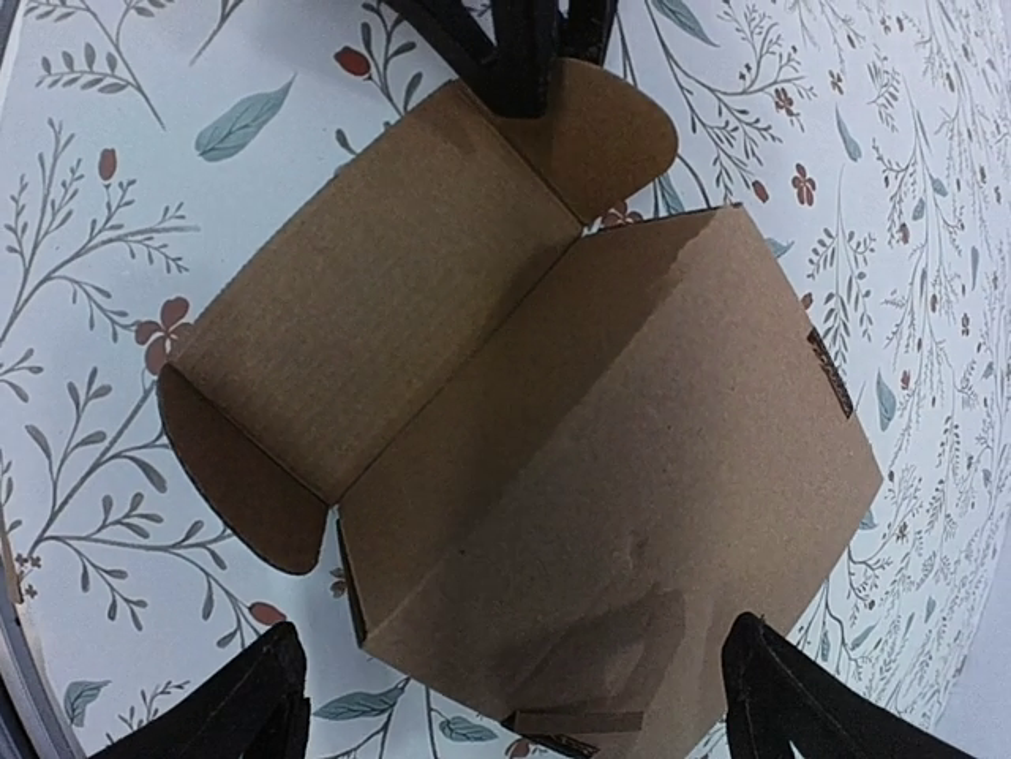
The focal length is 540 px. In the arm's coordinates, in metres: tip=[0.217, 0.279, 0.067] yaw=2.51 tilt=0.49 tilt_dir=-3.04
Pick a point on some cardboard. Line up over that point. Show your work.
Cardboard: at (588, 446)
Going straight down, the gripper lands at: (514, 654)
Offset right in the picture ≈ 0.014 m
Offset up in the picture ≈ 0.040 m
Picture right, in the arm's axes = (cos(yaw), sin(yaw)) = (cos(2.51), sin(2.51)) = (-0.807, 0.590)
Picture up, in the arm's axes = (-sin(yaw), cos(yaw)) = (-0.590, -0.807)
Move = offset right × picture right + offset up × picture up = 0.014 × (-0.807, 0.590) + 0.040 × (-0.590, -0.807) = (-0.035, -0.024) m
New position = tip + move = (0.217, 0.279) + (-0.035, -0.024) = (0.182, 0.255) m
Length of the move = √((-0.035)² + (-0.024)²) = 0.042 m
Lined up already (within 0.02 m)? 0.042 ≥ 0.02, so no
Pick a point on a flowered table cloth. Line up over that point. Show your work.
Flowered table cloth: at (169, 127)
Going straight down, the gripper lands at: (514, 654)
Offset right in the picture ≈ -0.069 m
Offset up in the picture ≈ 0.116 m
Picture right, in the arm's axes = (cos(yaw), sin(yaw)) = (cos(2.51), sin(2.51)) = (-0.807, 0.590)
Picture up, in the arm's axes = (-sin(yaw), cos(yaw)) = (-0.590, -0.807)
Move = offset right × picture right + offset up × picture up = -0.069 × (-0.807, 0.590) + 0.116 × (-0.590, -0.807) = (-0.013, -0.134) m
New position = tip + move = (0.217, 0.279) + (-0.013, -0.134) = (0.204, 0.145) m
Length of the move = √((-0.013)² + (-0.134)²) = 0.135 m
Lined up already (within 0.02 m)? 0.135 ≥ 0.02, so no
